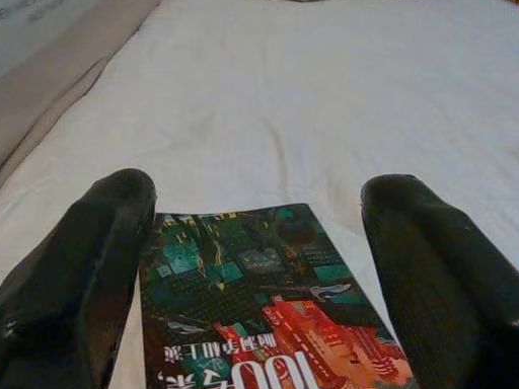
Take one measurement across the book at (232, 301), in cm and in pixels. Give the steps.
Actual size ~ 14.7 cm
Edge pixels: (141, 301), (368, 301)
Size in the image = 368 - 141 = 227 px
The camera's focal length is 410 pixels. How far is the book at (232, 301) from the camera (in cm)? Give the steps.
Distance = focal length * actual size / size in the image = 410 * 14.7 / 227 = 26.6 cm
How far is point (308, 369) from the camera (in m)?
0.224
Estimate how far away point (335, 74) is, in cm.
61.5
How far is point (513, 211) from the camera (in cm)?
35.3
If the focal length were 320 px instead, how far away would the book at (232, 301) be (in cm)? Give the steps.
Distance = focal length * actual size / size in the image = 320 * 14.7 / 227 = 20.7 cm
